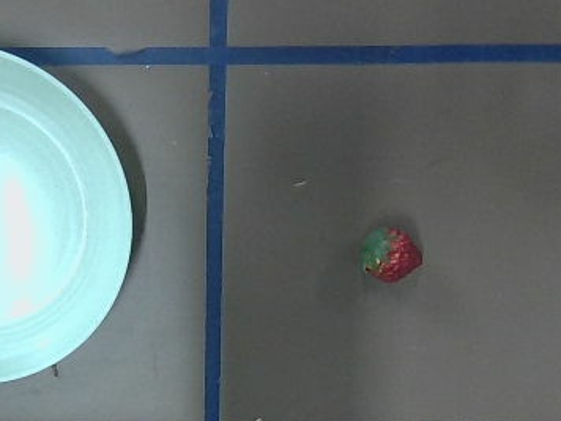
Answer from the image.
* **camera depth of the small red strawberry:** 422 mm
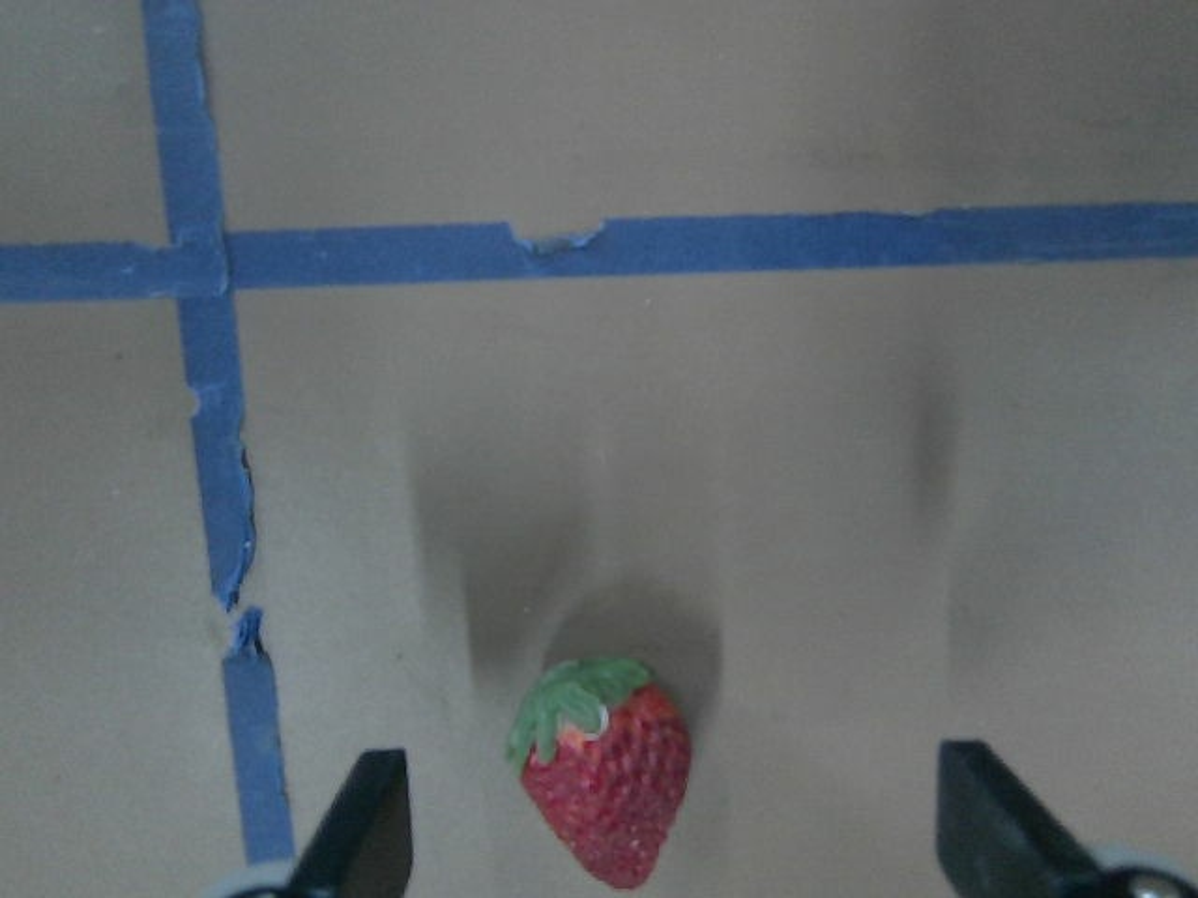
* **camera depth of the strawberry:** 143 mm
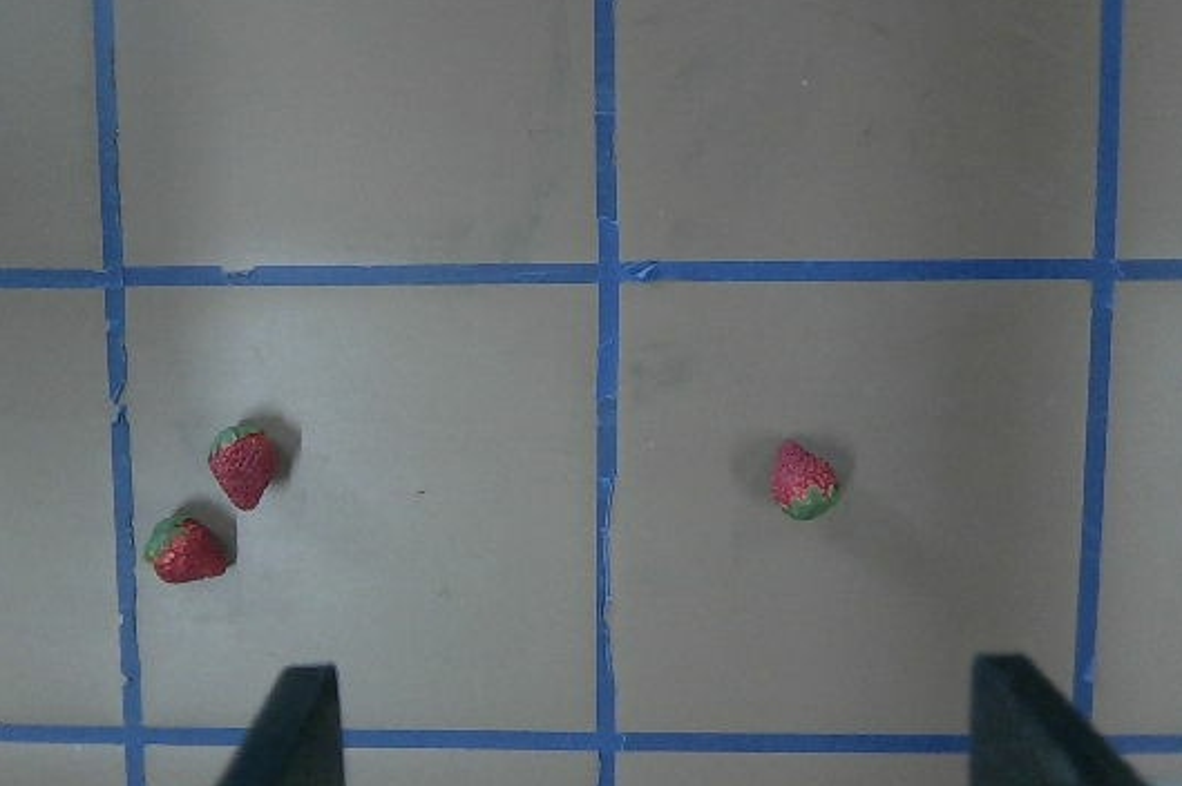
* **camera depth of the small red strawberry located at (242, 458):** 488 mm
